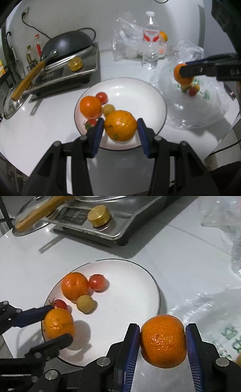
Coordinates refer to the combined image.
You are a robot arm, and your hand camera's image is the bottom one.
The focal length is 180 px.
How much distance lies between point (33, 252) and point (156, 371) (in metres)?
0.445

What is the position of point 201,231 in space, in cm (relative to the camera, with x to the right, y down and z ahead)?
(17.6, -14.0, 34.6)

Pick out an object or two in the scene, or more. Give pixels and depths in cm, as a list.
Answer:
- white table (187, 243): 32.9 cm

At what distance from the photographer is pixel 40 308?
0.216 m

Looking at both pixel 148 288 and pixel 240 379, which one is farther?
pixel 148 288

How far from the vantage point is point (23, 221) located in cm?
34.8

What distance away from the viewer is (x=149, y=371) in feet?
0.642

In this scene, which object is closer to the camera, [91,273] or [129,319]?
[129,319]

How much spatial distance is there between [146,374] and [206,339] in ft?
0.283

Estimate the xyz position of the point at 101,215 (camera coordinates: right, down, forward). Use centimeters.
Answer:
(-3.7, -13.1, 28.3)

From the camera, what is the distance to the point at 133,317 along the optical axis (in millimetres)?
245

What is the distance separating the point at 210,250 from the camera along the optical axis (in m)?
0.301

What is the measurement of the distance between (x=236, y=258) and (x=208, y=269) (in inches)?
2.11

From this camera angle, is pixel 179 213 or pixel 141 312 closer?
pixel 141 312

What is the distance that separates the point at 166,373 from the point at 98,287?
6.29 inches

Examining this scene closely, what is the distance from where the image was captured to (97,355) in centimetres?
22.1

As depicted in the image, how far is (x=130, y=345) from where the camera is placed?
0.100 metres

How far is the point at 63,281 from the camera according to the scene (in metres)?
0.266
